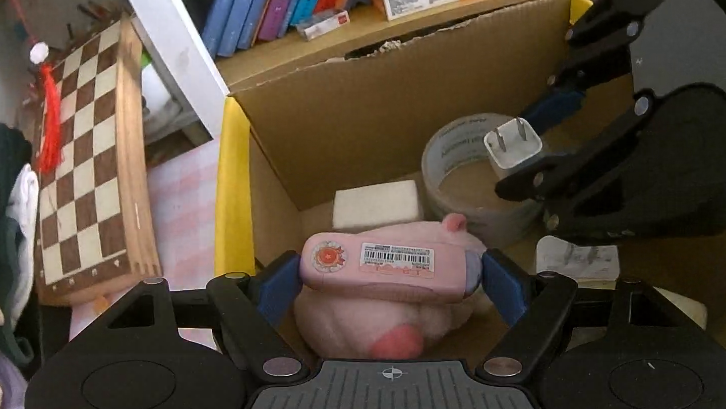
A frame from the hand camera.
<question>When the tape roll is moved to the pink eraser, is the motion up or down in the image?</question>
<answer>Down.</answer>
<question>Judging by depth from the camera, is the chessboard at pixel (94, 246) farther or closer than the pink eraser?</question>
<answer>Farther.</answer>
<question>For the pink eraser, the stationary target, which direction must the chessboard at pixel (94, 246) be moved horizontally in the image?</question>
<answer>Right.</answer>
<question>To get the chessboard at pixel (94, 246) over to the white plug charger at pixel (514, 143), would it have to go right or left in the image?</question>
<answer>Right.</answer>
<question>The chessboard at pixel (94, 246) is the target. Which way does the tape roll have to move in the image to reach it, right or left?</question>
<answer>Left.</answer>
